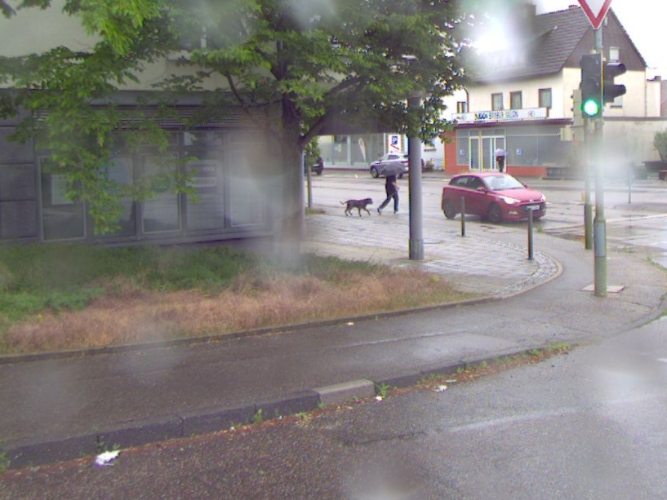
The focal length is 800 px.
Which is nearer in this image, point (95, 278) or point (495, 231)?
point (95, 278)

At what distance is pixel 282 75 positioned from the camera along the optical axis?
9.35 metres

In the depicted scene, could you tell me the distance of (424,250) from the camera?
1536 cm

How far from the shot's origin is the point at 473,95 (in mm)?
56399

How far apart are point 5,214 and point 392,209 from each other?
16.8 m

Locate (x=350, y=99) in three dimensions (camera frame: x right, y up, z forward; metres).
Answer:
(0.22, 1.78, 9.79)

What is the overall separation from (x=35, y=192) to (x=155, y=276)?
378 centimetres

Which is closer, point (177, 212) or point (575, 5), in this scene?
point (575, 5)

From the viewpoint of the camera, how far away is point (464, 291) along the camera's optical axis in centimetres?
969

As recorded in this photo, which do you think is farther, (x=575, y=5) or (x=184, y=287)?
(x=575, y=5)

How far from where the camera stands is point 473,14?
9.45m

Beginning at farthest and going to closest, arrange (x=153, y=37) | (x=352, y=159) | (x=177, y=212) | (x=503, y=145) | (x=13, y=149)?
(x=352, y=159)
(x=503, y=145)
(x=177, y=212)
(x=13, y=149)
(x=153, y=37)

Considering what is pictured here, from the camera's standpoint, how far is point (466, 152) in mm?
54597

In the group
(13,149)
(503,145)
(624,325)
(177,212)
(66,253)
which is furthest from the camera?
(503,145)

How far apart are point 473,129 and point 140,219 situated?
4348 cm

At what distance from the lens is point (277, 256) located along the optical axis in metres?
9.88

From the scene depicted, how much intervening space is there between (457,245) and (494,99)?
1604 inches

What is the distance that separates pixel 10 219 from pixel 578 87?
26.1 feet

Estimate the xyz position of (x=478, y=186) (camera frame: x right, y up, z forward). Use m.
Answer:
(4.59, 1.93, 25.01)

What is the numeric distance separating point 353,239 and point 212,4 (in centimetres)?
1060

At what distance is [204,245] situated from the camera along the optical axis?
1197 centimetres

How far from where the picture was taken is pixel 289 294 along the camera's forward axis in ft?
26.0

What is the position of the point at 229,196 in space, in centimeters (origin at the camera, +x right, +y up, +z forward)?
(-173, 88, 1354)
